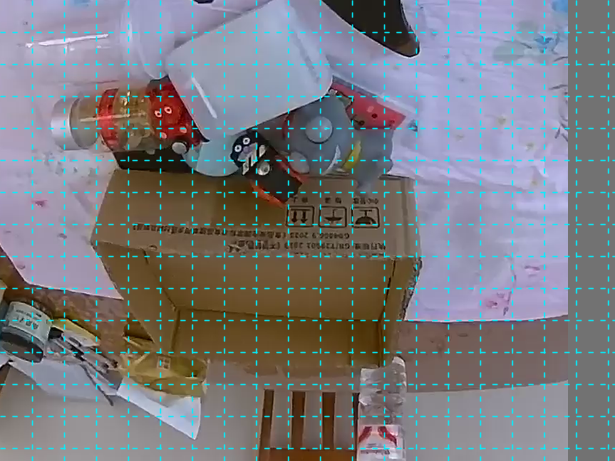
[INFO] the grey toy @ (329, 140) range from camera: 321 mm
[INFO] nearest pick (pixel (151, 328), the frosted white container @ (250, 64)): The frosted white container @ (250, 64)
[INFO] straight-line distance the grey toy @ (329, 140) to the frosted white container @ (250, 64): 70 mm
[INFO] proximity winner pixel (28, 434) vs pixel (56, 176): Pixel (56, 176)
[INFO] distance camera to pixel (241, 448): 1426 mm
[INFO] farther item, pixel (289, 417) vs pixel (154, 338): Pixel (289, 417)
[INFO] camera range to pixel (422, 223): 450 mm
